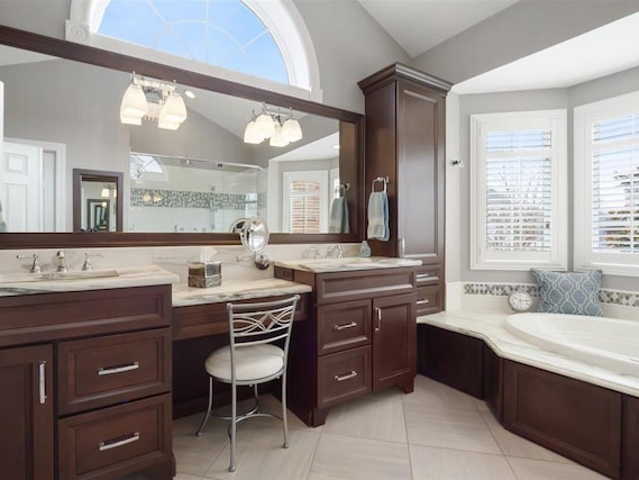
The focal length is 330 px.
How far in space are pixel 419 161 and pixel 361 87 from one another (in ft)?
2.71

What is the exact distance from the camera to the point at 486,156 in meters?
3.22

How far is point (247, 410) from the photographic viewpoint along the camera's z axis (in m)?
2.26

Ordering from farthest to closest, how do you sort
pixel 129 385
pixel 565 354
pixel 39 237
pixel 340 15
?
pixel 340 15, pixel 565 354, pixel 39 237, pixel 129 385

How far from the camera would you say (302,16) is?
2.61 m

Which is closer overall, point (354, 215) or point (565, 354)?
point (565, 354)

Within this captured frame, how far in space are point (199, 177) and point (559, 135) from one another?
10.4 feet

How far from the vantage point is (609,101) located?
112 inches

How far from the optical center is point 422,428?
2074mm

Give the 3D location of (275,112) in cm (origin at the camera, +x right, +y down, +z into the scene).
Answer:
(-34, -97, 253)

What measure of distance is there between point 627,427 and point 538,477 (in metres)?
0.47

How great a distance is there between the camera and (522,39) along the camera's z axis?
2.58m

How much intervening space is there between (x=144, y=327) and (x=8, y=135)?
1.25 metres

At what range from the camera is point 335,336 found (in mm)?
2099

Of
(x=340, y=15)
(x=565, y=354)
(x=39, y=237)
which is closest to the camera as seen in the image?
(x=39, y=237)

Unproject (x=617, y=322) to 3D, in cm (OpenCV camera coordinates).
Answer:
(223, 62, 257)

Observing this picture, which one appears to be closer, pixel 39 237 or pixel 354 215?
pixel 39 237

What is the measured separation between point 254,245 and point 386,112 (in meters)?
1.55

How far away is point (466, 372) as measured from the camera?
253cm

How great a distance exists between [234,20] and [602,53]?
2.74 m

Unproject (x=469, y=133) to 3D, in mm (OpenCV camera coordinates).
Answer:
(1437, -1023, 3228)

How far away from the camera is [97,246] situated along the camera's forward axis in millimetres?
1842

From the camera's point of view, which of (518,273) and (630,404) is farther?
(518,273)
